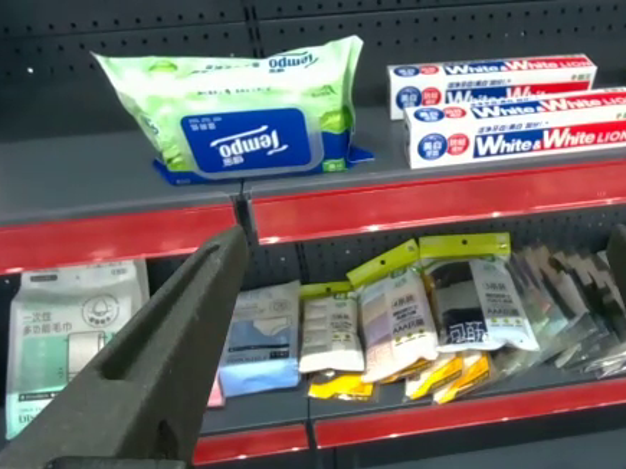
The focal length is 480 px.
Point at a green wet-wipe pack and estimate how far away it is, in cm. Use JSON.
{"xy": [241, 117], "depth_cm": 36.6}
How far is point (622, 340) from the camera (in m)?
0.722
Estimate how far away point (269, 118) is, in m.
0.369
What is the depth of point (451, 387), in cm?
68.6
